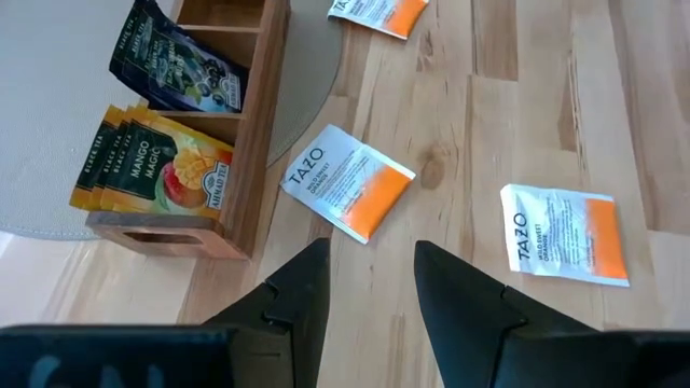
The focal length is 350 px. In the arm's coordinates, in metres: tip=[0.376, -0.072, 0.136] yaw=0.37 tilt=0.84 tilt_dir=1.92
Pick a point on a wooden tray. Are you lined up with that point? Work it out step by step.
Wooden tray: pixel (235, 36)
Spot straight below the gripper: (360, 323)
Offset right in the image ≈ -0.098 m
Offset up in the image ≈ 0.206 m
Image right, in the arm's axes = (cos(yaw), sin(yaw)) = (cos(0.37), sin(0.37)) = (0.932, 0.362)
Image up, in the arm's axes = (-sin(yaw), cos(yaw)) = (-0.362, 0.932)
Move = offset right · image right + offset up · image up = -0.098 · (0.932, 0.362) + 0.206 · (-0.362, 0.932) = (-0.166, 0.157) m
New position = tip + move = (0.376, -0.072) + (-0.166, 0.157) = (0.210, 0.085) m
Distance to move = √((-0.166)² + 0.157²) = 0.228 m
Lined up (within 0.02 m)? 0.228 ≥ 0.02, so no
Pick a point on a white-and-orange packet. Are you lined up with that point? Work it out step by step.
White-and-orange packet: pixel (343, 178)
Spot straight below the gripper: (360, 323)
Offset right in the image ≈ -0.011 m
Offset up in the image ≈ 0.101 m
Image right, in the arm's axes = (cos(yaw), sin(yaw)) = (cos(0.37), sin(0.37)) = (0.932, 0.362)
Image up, in the arm's axes = (-sin(yaw), cos(yaw)) = (-0.362, 0.932)
Move = offset right · image right + offset up · image up = -0.011 · (0.932, 0.362) + 0.101 · (-0.362, 0.932) = (-0.047, 0.090) m
New position = tip + move = (0.376, -0.072) + (-0.047, 0.090) = (0.329, 0.018) m
Distance to move = √((-0.047)² + 0.090²) = 0.102 m
Lined up (within 0.02 m)? 0.102 ≥ 0.02, so no
